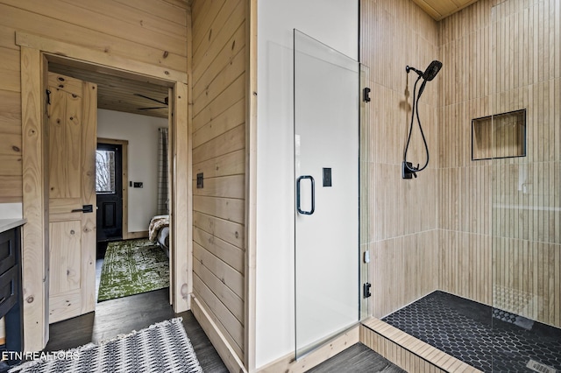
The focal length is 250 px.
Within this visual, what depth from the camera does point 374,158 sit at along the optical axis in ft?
6.35

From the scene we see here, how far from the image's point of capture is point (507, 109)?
74.7 inches

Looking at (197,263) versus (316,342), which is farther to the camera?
(197,263)

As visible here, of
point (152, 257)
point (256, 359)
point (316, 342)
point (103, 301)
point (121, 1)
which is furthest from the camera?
point (152, 257)

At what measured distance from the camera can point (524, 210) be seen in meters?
1.66

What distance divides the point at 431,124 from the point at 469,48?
0.71 m

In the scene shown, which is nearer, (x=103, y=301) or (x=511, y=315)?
(x=511, y=315)

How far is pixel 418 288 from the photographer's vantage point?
2.29 metres

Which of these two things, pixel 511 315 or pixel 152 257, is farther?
pixel 152 257

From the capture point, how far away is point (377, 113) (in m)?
1.96

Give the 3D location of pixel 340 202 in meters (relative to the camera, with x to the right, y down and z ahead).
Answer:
(0.41, 0.11, 1.73)

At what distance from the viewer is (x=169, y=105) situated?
2430 mm

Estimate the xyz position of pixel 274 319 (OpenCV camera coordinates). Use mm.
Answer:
(-32, 747, 1430)

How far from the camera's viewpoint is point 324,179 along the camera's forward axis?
5.38ft

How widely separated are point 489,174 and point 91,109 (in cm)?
356

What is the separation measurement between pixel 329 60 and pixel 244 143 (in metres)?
0.82

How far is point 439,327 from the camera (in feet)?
6.05

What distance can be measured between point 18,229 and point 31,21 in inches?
55.9

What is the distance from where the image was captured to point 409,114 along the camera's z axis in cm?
222

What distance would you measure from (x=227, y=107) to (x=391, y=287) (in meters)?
1.86

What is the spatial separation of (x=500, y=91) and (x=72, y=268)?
3.78 meters

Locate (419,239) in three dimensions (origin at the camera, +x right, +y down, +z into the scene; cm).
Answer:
(126, 48, 230)

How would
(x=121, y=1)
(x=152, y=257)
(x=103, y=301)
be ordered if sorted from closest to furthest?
(x=121, y=1)
(x=103, y=301)
(x=152, y=257)
